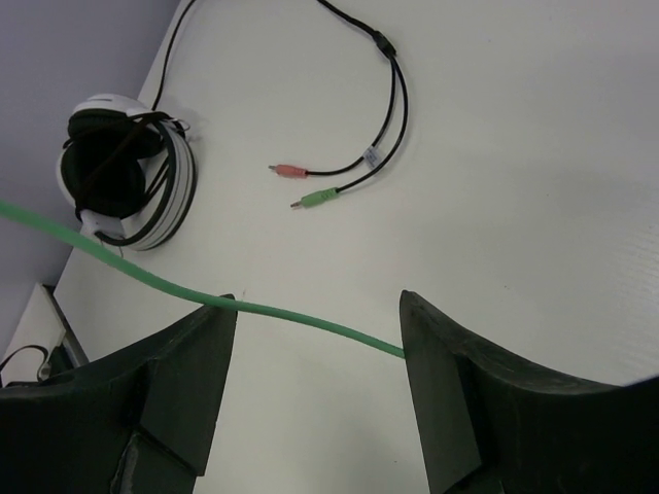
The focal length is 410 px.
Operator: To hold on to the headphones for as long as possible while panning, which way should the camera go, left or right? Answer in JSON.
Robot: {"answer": "left"}
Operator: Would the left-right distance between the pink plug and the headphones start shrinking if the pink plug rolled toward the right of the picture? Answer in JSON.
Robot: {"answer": "no"}
